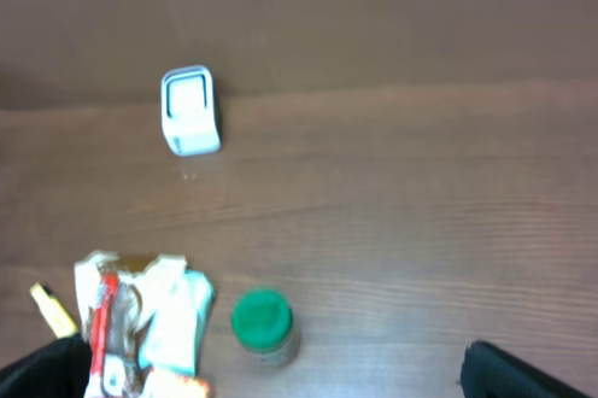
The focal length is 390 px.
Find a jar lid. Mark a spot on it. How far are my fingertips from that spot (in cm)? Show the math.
Where the fingertips would meet: pixel (276, 359), depth: about 9.5 cm
Jar lid: pixel (261, 320), depth: about 42.0 cm
Ahead = object depth - fingertip depth = 42.0 - 9.5 = 32.5 cm
Right of the fingertips: about -1.7 cm
Down from the fingertips: about 7.7 cm
Straight-line distance = sqrt(ahead^2 + right^2 + down^2) = sqrt(32.5^2 + (-1.7)^2 + 7.7^2) = 33.4 cm
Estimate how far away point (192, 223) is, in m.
0.609
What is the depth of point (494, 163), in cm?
56.8
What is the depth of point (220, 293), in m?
0.536
